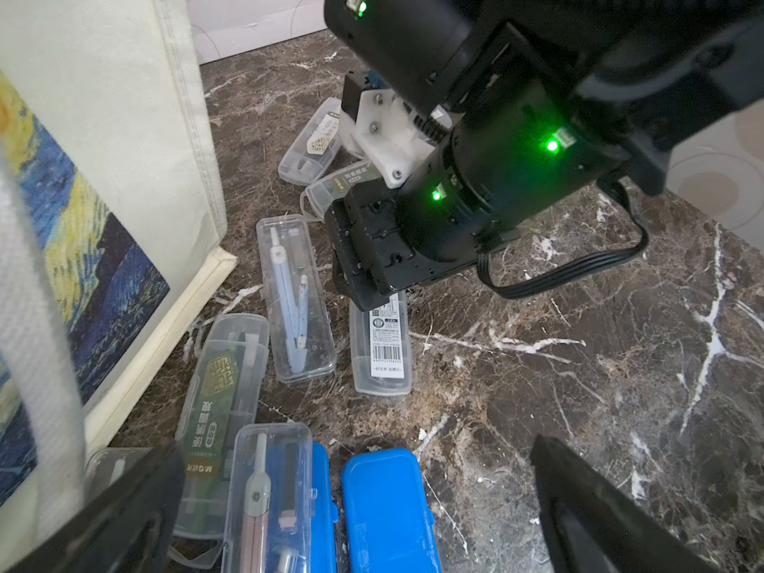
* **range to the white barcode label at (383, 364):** 9.9 inches.
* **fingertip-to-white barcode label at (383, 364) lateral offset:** Right 0.8 inches.
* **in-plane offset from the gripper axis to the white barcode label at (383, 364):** Right 0.8 inches; down 3.4 inches.
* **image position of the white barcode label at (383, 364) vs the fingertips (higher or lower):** Higher.
